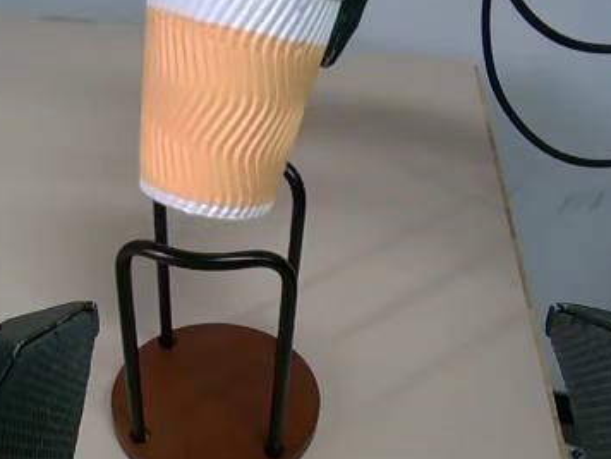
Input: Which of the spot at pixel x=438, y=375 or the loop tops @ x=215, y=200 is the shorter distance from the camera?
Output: the loop tops @ x=215, y=200
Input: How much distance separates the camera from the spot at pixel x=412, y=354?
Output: about 376 millimetres
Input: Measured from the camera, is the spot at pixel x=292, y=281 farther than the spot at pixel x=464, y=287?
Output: no
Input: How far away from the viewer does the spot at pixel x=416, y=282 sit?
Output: about 427 millimetres
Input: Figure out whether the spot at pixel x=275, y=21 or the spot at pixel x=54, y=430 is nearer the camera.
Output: the spot at pixel x=54, y=430
